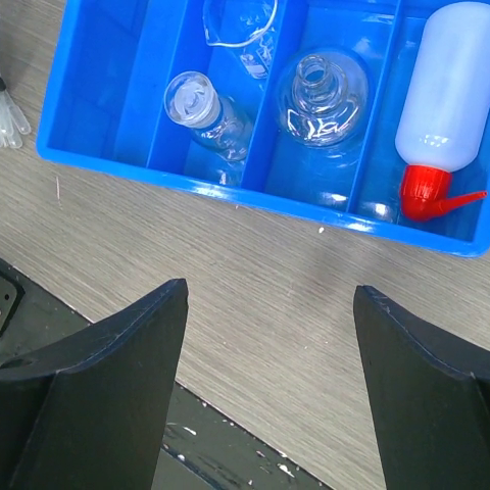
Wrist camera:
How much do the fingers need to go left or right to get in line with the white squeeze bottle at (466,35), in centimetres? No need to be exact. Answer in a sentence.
The left-right offset of the white squeeze bottle at (466,35) with respect to the end effector is 13 cm to the right.
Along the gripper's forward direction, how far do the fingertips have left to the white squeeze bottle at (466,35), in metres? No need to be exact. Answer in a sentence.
Moving straight along its axis, the tool tip reaches the level of the white squeeze bottle at (466,35) after 0.20 m.
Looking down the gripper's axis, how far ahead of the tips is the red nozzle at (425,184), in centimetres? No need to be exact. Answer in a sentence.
Projected onto the approach axis, the distance from the fingertips to the red nozzle at (425,184) comes to 13 cm.
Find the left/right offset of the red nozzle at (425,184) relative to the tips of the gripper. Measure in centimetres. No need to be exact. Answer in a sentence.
I need to move sideways to line up with the red nozzle at (425,184), and the move is 11 cm to the right.
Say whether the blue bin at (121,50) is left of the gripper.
yes
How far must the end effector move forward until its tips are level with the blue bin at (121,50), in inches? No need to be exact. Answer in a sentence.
In the gripper's forward direction, the gap from the tips to the blue bin at (121,50) measures 12 in.
